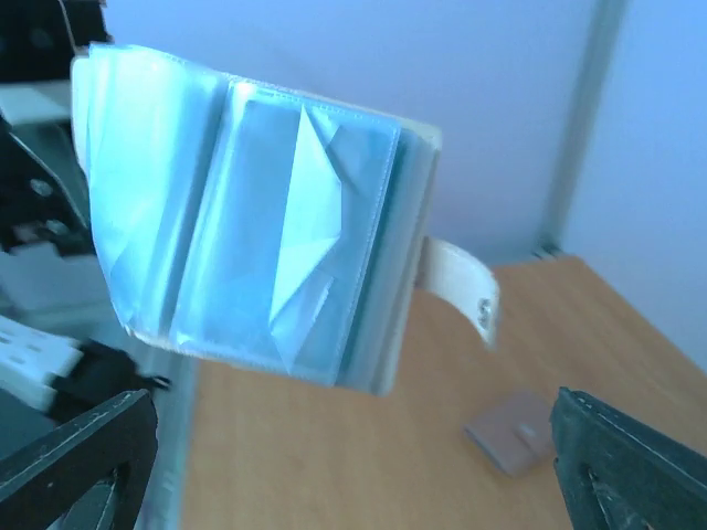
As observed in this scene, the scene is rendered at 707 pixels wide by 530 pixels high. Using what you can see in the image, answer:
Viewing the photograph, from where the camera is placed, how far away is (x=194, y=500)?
47.8 cm

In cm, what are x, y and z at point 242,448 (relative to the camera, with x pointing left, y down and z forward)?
(13.1, 22.8, 52.6)

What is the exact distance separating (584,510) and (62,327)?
81.7cm

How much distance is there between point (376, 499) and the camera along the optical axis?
0.47 meters

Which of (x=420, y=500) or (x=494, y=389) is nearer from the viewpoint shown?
(x=420, y=500)

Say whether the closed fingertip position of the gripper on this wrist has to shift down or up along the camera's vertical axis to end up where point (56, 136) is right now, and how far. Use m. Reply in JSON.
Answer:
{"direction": "up", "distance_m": 0.092}

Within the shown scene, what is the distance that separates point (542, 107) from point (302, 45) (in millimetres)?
414

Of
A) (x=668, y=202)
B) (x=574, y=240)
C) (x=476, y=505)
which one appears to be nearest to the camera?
(x=476, y=505)

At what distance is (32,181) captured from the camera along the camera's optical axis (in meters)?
0.21

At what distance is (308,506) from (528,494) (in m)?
0.24

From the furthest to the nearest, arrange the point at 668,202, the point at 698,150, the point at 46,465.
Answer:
1. the point at 668,202
2. the point at 698,150
3. the point at 46,465

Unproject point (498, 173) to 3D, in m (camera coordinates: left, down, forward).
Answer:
(-0.269, -0.159, 0.785)

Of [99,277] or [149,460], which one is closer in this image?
[149,460]

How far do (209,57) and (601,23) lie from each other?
58.4 cm

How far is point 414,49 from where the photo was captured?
2.080 feet

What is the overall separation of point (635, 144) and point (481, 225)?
0.935ft

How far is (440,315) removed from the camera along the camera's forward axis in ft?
2.30

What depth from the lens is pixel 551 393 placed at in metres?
0.57

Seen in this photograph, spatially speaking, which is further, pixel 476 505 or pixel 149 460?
pixel 476 505

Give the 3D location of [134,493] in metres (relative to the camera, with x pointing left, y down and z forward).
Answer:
(0.043, 0.046, 0.086)

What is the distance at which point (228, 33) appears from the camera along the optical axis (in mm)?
577

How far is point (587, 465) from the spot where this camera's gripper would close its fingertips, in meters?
0.05

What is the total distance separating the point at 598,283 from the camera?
2.462 feet

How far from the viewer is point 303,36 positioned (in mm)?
597

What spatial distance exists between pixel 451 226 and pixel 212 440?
54.9 centimetres

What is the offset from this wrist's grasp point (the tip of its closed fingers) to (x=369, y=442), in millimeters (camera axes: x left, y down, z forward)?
(-23, 186, 432)

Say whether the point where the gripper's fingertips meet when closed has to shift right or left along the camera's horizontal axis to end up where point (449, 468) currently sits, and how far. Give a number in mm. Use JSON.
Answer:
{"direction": "right", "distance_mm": 113}
